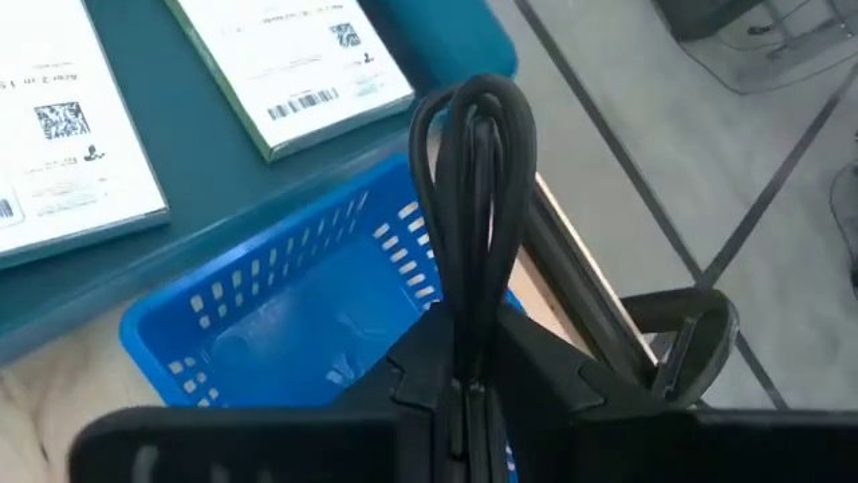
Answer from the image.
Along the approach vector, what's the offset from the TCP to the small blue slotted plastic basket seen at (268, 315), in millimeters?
Roughly 65 millimeters.

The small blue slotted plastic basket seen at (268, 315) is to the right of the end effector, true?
No.

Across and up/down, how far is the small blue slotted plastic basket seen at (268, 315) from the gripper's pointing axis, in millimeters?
Left by 79 millimeters, then down by 37 millimeters.

